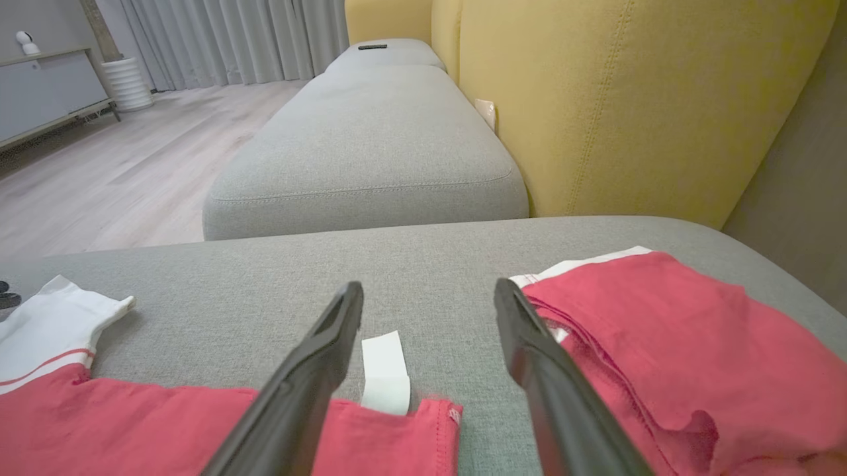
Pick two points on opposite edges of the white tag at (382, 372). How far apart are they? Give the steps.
Real size ~ 2.7 cm
Edge pixels: (364, 372), (407, 372)
Apparent size = 407 - 364 = 43 px
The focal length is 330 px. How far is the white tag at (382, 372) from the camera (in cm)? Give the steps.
Distance from the camera = focal length * real size / apparent size = 330 * 2.7 / 43 = 20.7 cm
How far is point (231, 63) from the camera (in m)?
3.05
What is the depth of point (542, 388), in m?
0.07
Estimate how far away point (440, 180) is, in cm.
52.5
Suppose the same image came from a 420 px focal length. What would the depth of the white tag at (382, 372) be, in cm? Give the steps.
Distance from the camera = focal length * real size / apparent size = 420 * 2.7 / 43 = 26.4 cm
